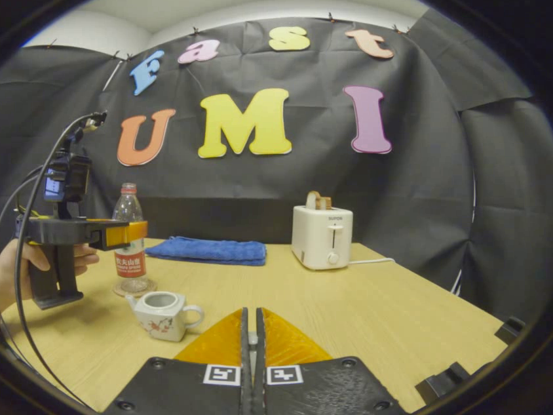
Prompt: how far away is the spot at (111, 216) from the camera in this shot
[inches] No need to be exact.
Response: 31 in

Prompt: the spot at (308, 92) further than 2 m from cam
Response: nope

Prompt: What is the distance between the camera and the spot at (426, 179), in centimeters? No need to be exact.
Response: 66 cm

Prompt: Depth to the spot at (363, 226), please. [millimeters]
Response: 749 mm

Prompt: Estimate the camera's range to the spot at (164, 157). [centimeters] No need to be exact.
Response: 78 cm

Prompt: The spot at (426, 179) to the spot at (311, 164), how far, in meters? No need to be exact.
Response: 0.47 m

